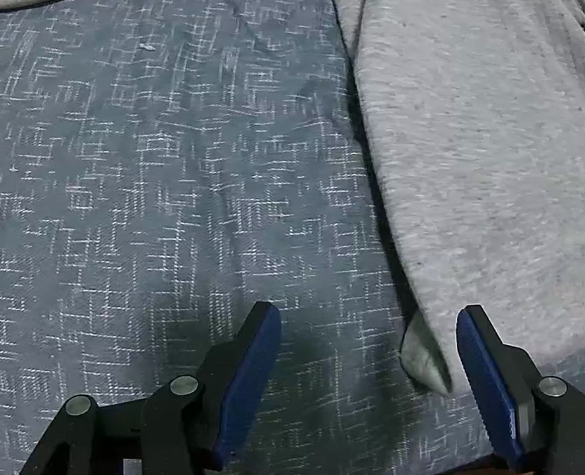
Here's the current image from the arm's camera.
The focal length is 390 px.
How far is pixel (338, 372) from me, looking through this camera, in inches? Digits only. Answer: 7.3
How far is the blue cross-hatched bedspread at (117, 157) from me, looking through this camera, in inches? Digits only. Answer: 7.2
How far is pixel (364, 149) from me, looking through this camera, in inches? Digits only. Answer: 8.8
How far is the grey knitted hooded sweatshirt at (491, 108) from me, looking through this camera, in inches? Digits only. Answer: 9.9
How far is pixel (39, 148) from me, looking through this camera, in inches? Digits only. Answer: 6.6
